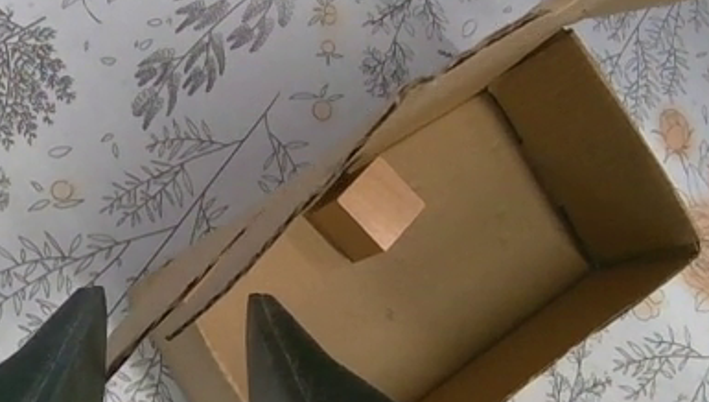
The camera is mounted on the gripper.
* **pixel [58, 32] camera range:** 27.6 cm
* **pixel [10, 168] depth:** 25.6 cm
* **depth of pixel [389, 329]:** 30.6 cm
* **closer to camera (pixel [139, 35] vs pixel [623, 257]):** pixel [139, 35]
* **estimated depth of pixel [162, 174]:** 28.1 cm
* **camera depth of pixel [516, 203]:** 34.5 cm
